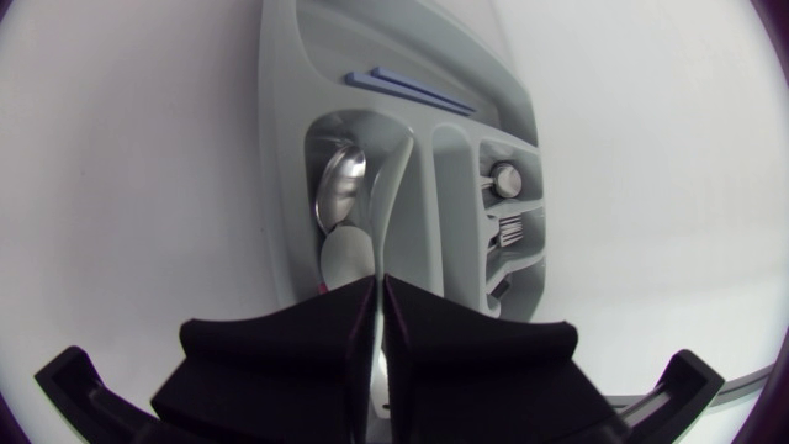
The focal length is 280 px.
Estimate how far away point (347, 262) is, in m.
0.106
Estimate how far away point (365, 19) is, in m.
0.142
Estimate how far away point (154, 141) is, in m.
0.072
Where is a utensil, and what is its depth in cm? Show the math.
Position in the image: (343, 172)
Endpoints: (321, 229), (355, 144)
Size in the image = √((355 − 321)² + (229 − 144)²) = 92 px
Real size ≈ 3.7 cm
Distance from the camera = focal length × real size / size in the image = 280 × 3.7 / 92 = 11.3 cm
